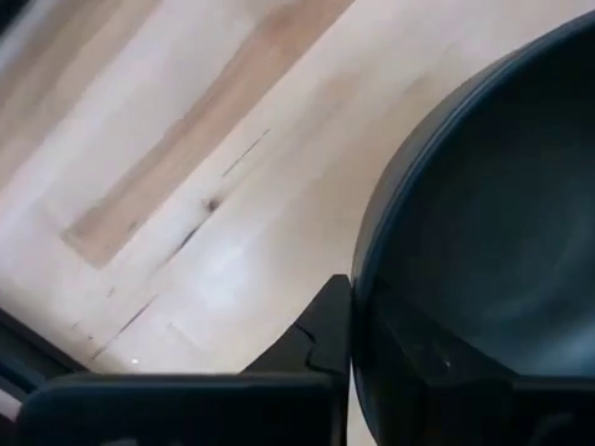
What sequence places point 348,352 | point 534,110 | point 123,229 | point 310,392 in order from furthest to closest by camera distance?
point 123,229
point 534,110
point 348,352
point 310,392

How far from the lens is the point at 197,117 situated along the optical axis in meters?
0.19

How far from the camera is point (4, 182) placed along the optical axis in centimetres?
19.6

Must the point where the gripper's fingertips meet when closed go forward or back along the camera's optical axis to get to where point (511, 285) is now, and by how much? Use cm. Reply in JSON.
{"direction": "forward", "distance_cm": 2.6}

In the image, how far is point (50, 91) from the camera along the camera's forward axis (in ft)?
0.61

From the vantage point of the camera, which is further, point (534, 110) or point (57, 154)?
point (57, 154)

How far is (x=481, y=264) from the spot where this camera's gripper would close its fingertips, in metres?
0.05

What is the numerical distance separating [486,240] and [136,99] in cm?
15.9

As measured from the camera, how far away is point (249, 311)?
21.4 centimetres

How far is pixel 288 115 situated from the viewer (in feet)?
0.62

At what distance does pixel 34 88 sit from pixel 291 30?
0.385 ft

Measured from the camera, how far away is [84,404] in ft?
0.12

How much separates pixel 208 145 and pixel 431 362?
0.510ft

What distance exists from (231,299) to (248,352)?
0.108 ft

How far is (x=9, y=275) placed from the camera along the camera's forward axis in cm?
20.8

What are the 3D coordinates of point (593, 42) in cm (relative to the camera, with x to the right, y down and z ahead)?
(7.7, -4.7, 9.9)

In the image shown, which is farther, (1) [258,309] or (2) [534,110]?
(1) [258,309]

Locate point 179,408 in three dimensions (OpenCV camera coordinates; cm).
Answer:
(-1.0, 1.6, 3.5)

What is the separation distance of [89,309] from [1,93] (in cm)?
10.8

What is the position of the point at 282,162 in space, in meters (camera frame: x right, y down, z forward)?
(-0.007, -0.029, 0.193)

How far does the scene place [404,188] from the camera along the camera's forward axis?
0.288 feet

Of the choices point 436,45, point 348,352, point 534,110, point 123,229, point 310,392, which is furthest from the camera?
point 123,229

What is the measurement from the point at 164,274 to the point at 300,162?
9.0 cm

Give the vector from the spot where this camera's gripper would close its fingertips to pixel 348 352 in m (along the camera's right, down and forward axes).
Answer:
(-0.009, 0.001, -0.042)

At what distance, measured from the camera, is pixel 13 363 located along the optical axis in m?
0.21

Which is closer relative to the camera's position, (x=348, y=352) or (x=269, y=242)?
(x=348, y=352)

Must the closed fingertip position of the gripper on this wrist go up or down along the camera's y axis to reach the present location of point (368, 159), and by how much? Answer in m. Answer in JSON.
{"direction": "up", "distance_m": 0.051}
